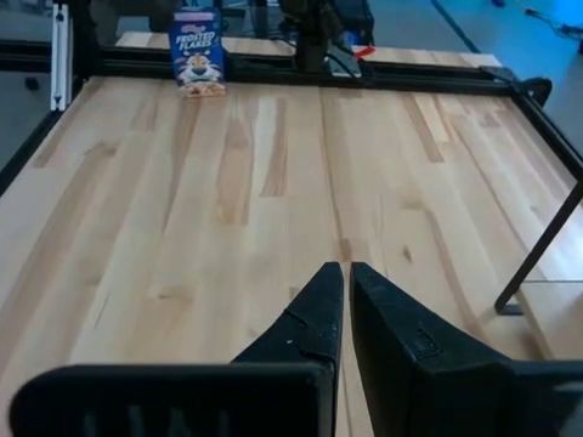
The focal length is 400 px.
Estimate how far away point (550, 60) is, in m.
3.207
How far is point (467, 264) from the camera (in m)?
0.427
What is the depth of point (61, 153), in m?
0.499
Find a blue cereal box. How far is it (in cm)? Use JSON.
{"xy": [194, 30], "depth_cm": 54.9}
